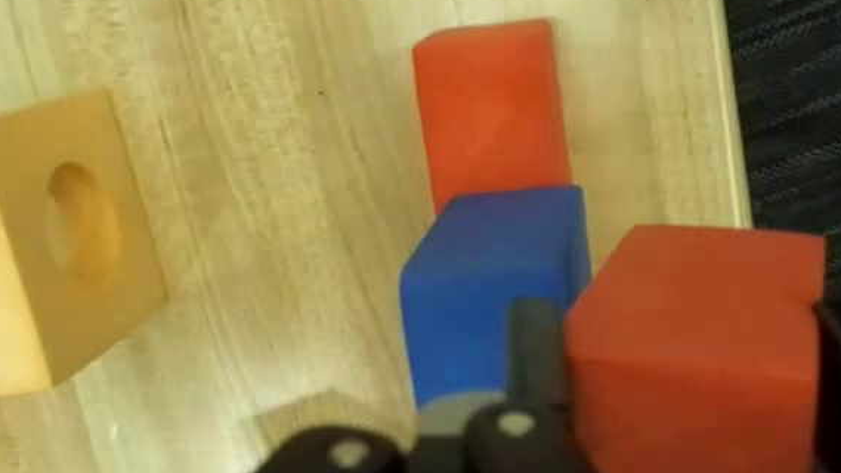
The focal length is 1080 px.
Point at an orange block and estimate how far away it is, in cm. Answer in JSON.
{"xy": [28, 234], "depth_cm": 29.5}
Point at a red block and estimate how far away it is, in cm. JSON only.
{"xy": [699, 414], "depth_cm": 15.9}
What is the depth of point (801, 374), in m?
0.153
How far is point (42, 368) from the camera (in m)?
0.293
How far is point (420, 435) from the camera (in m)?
0.130
